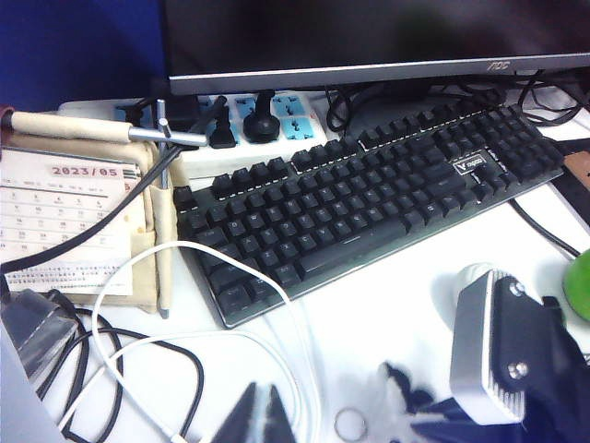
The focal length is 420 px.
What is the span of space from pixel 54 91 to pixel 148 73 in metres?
0.099

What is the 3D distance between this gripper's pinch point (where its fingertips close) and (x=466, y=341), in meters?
0.135

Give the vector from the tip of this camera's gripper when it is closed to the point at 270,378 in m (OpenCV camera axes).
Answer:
(-0.017, 0.088, 0.244)

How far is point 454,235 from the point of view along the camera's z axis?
1.493 ft

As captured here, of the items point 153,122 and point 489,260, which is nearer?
point 153,122

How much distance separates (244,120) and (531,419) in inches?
14.01

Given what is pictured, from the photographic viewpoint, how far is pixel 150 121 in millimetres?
402

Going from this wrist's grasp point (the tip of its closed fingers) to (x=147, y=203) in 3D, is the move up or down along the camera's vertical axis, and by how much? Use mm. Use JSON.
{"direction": "up", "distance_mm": 52}

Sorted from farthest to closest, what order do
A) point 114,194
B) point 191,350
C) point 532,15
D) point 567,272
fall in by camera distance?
point 567,272
point 532,15
point 191,350
point 114,194

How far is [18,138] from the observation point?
0.266 metres

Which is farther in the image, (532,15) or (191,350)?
(532,15)

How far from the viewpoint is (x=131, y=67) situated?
0.454 m

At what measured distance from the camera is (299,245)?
374 mm

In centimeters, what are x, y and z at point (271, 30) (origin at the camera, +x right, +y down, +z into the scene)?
(-2.3, -13.9, 30.6)

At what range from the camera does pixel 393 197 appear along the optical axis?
42.0cm

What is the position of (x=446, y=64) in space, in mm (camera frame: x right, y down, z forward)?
(130, -144, 381)

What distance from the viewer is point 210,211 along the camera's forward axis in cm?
37.1

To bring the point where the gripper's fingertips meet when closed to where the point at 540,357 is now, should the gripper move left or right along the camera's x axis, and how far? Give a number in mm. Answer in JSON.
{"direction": "right", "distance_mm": 116}

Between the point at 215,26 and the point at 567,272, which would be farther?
the point at 567,272

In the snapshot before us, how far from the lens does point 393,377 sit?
355mm

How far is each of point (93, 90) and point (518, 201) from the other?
50.3 centimetres

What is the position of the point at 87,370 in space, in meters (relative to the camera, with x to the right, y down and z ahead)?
(-0.164, 0.112, 0.320)

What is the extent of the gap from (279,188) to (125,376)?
0.672ft

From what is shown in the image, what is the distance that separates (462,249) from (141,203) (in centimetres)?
32.4

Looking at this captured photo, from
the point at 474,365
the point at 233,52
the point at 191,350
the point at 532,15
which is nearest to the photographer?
the point at 474,365

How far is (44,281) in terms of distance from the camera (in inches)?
12.25

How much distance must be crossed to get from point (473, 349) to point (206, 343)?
0.224m
